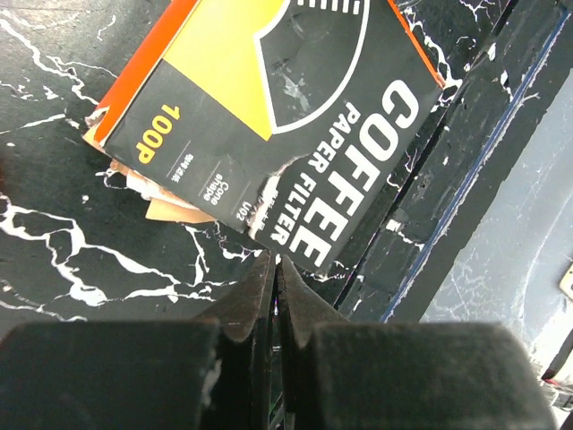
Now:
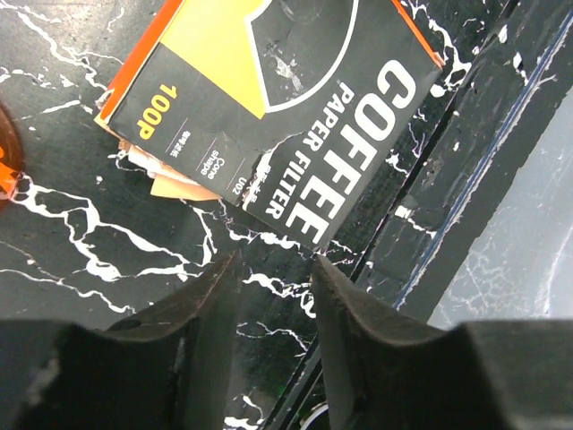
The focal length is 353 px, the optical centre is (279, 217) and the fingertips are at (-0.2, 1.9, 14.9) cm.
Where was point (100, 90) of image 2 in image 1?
[88, 103]
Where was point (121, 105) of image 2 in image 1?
[118, 126]
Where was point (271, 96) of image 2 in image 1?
[279, 116]
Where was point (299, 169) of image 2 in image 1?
[304, 191]
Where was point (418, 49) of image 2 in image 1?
[422, 69]
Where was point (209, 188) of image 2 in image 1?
[210, 214]
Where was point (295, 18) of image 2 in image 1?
[304, 36]
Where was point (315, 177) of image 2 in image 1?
[319, 199]
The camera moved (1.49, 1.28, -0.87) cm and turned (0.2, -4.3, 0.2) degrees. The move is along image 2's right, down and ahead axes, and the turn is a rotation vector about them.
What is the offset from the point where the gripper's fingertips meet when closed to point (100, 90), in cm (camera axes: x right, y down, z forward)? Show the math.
Match in image 1: (88, 103)
Lens distortion: small
Without the rotation = (88, 103) rotated by (-0.2, 4.3, -0.2) degrees = (121, 109)
Disparity in x = 121 − 100 = 21 px
Pixels from centre = 121 − 279 = -158 px
Depth = (focal length × move right − pixels from centre × move ahead) / disparity = (353 × 1.49 − (-158) × (-0.87)) / 21 = (525.97 − 137.46) / 21 = 388.51 / 21 = 18.5 cm
Right of the camera ≈ -9.5 cm
Down from the camera ≈ -6.8 cm
From the fingertips = (right, down, depth) − fingertips = (-9.5, -6.8, 18.5) − (-0.2, 1.9, 14.9) = (-9.3, -8.7, 3.6) cm
Between the fingers? no
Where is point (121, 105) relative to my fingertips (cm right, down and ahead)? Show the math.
Match in image 1: (118, 126)
Lens distortion: small
Without the rotation = (118, 126) rotated by (-0.2, 4.3, -0.2) degrees = (149, 131)
Disparity in x = 149 − 121 = 28 px
Pixels from centre = 149 − 279 = -130 px
Depth = (focal length × move right − pixels from centre × move ahead) / disparity = (353 × 1.49 − (-130) × (-0.87)) / 28 = (525.97 − 113.1) / 28 = 412.87 / 28 = 14.7 cm
Right of the camera = (x − centre x) × depth / focal length = (121 − 279) × 14.7 / 353 = -6.6 cm
Down from the camera = (y − centre y) × depth / focal length = (105 − 217) × 14.7 / 353 = -4.7 cm
From the fingertips = (right, down, depth) − fingertips = (-6.6, -4.7, 14.7) − (-0.2, 1.9, 14.9) = (-6.4, -6.6, -0.2) cm
Between the fingers? no
